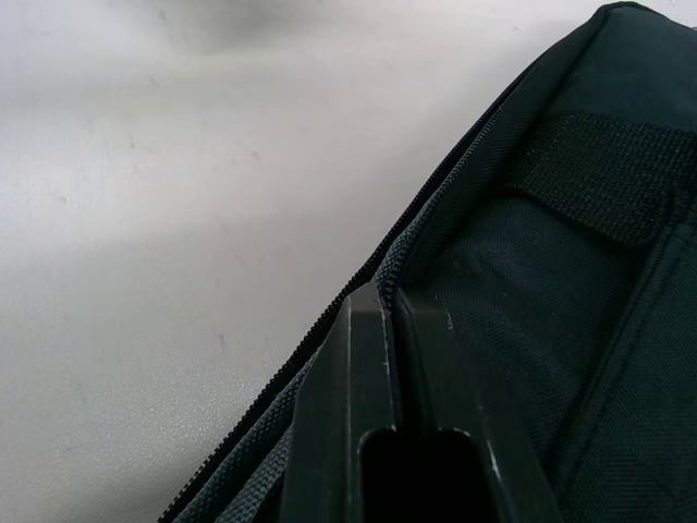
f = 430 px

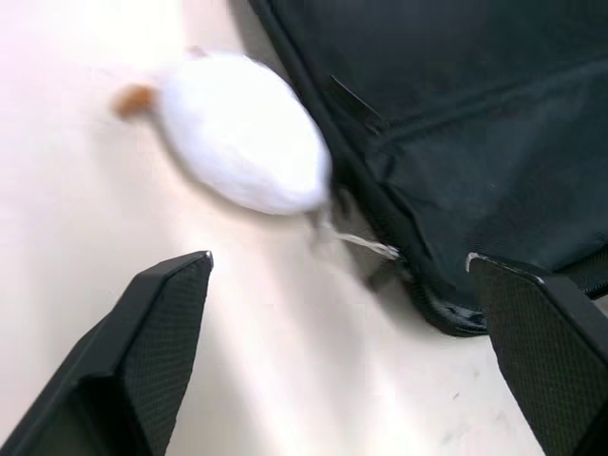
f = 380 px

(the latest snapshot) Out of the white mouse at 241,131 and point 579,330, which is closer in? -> Point 579,330
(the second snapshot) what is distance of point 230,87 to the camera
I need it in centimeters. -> About 17.1 cm
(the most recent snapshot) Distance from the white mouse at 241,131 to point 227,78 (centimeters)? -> About 2.9 cm
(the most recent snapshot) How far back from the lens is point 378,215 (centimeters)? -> About 15.7 cm
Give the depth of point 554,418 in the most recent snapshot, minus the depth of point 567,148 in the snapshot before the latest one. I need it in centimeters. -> -5.2 cm
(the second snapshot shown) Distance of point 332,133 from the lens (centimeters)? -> About 17.0 cm
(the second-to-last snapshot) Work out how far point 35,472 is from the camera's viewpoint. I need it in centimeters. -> About 9.4 cm
